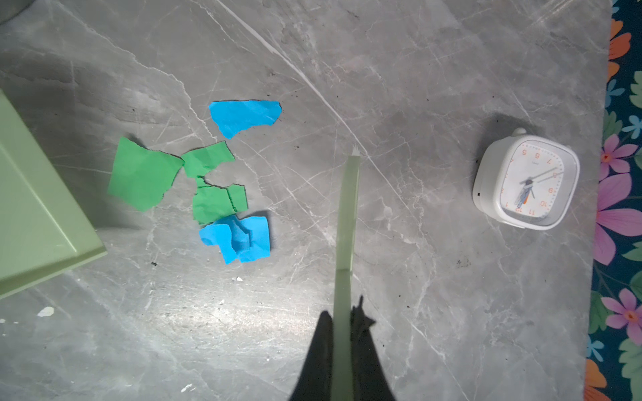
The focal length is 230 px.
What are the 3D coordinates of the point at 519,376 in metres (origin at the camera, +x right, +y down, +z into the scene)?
(0.229, 0.215, 0.282)

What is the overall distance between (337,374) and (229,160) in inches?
8.69

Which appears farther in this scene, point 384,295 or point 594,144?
point 594,144

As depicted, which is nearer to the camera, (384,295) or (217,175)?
(217,175)

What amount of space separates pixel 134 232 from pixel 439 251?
0.330 m

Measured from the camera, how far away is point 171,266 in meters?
0.229

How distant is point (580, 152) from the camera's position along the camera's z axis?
0.985ft

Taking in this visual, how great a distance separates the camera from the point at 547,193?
0.253 meters

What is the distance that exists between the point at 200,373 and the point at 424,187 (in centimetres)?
30.6

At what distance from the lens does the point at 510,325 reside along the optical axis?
28.1cm

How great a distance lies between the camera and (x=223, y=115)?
0.775 ft

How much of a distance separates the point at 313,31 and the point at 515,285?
37.7cm

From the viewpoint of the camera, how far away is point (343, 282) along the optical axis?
0.109 m

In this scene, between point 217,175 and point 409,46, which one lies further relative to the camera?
point 409,46

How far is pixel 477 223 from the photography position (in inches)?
10.93

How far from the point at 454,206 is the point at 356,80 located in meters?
0.182

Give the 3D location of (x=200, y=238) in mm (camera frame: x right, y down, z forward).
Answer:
(-141, 44, 233)

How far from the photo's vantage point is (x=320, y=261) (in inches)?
9.86

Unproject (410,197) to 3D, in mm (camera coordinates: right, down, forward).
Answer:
(88, 4, 266)

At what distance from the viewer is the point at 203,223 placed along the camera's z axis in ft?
0.765

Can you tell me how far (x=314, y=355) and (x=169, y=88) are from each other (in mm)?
276
